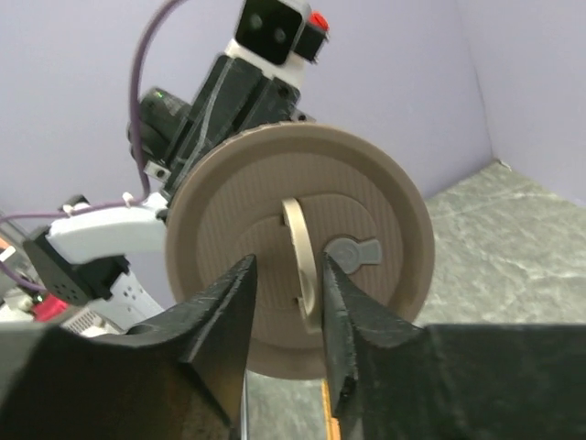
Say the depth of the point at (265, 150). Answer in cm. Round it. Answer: 15 centimeters.
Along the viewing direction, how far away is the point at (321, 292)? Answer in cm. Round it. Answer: 13 centimeters.
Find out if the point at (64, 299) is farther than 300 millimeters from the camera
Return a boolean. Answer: True
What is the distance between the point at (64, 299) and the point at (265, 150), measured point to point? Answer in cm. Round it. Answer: 47 centimeters.
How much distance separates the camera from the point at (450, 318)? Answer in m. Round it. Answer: 0.60 meters.
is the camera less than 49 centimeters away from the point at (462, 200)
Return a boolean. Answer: False
